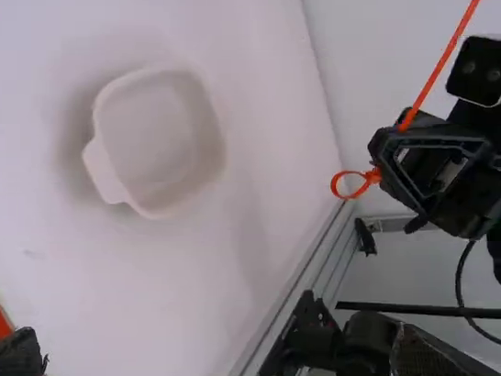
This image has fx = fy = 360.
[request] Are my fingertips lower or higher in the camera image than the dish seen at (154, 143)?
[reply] lower
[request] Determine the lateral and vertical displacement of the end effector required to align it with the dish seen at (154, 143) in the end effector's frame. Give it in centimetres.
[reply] 7.2 cm to the left / 3.7 cm down
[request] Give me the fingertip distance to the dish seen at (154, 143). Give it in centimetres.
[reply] 35.4 cm
